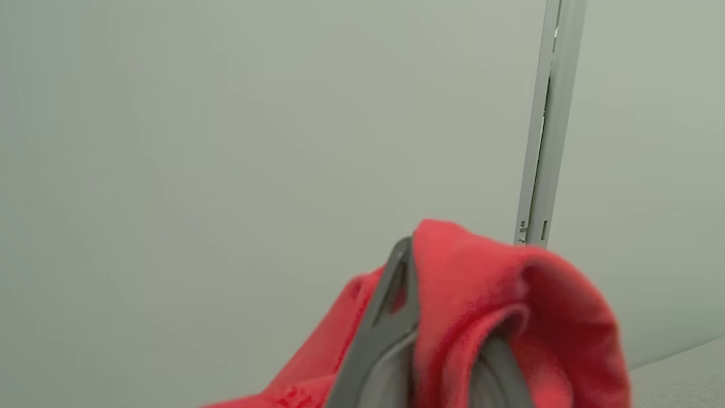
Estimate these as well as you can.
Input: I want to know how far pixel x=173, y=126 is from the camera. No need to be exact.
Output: That's 53 cm.
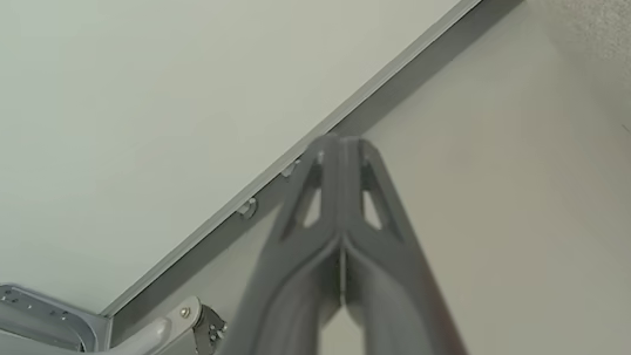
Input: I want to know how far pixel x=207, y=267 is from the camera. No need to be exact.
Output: That's 95 cm.
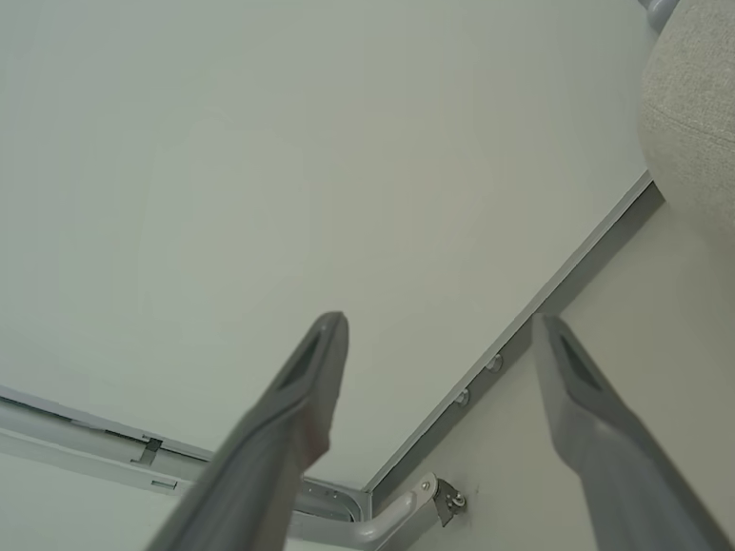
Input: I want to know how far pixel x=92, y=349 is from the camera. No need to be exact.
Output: That's 75 cm.
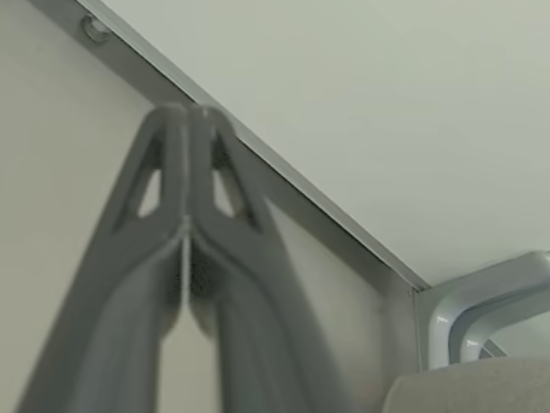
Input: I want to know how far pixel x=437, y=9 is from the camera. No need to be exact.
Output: That's 66 cm.
